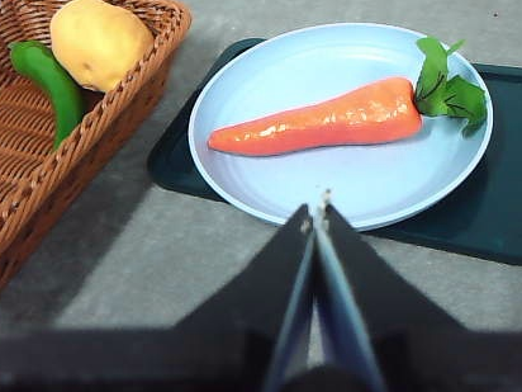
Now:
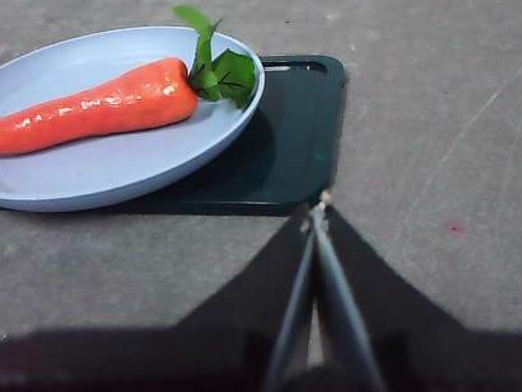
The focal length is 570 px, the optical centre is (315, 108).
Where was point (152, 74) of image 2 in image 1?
[383, 94]
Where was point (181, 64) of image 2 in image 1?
[409, 83]
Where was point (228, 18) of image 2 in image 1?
[431, 4]
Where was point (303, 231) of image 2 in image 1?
on the gripper
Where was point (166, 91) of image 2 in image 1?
[395, 113]
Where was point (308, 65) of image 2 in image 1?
out of view
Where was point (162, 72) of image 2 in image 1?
[393, 95]
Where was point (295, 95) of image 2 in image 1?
[514, 118]
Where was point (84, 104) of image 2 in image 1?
[322, 119]
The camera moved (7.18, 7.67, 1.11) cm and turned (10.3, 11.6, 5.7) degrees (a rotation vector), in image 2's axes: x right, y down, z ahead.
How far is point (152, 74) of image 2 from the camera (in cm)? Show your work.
In image 1: (383, 94)
Lens distortion: small
Without the rotation = (383, 94) rotated by (-10.3, -11.6, -5.7) degrees = (271, 196)
Shift in y = 196 - 74 = 122 px
Pixels from centre = 196 - 108 = 88 px
Depth = (focal length × move down - pixels from centre × move ahead) / shift = (570 × 7.67 - 88 × 1.11) / 122 = (4371.9 - 97.68) / 122 = 4274.22 / 122 = 35.0 cm
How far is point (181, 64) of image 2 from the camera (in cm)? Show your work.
In image 1: (409, 83)
Lens distortion: small
Without the rotation = (409, 83) rotated by (-10.3, -11.6, -5.7) degrees = (295, 182)
Shift in y = 182 - 64 = 118 px
Pixels from centre = 182 - 108 = 74 px
Depth = (focal length × move down - pixels from centre × move ahead) / shift = (570 × 7.67 - 74 × 1.11) / 118 = (4371.9 - 82.14) / 118 = 4289.76 / 118 = 36.4 cm
